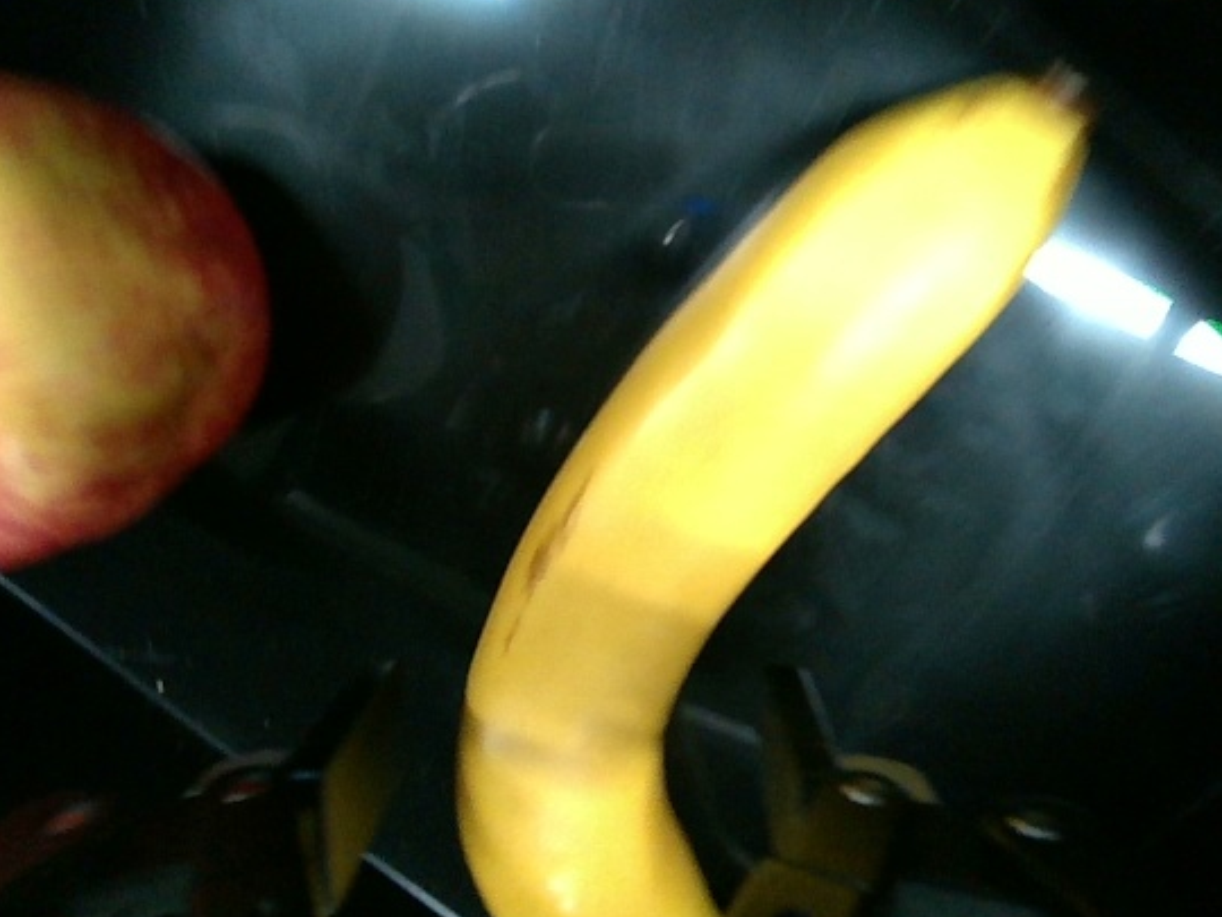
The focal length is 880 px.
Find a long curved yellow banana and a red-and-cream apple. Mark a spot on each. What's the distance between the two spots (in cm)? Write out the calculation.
Long curved yellow banana: pixel (718, 540), depth ~ 12.8 cm
Red-and-cream apple: pixel (48, 322), depth ~ 11.4 cm
Difference in the image plane ~ 9.4 cm
Depth difference = 12.8 - 11.4 = 1.4 cm
Distance = sqrt(difference in the image plane**2 + depth difference**2) = sqrt(9.4**2 + 1.4**2) = 9.5 cm
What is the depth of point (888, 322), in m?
0.117
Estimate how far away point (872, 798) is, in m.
0.112
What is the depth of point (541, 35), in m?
0.150
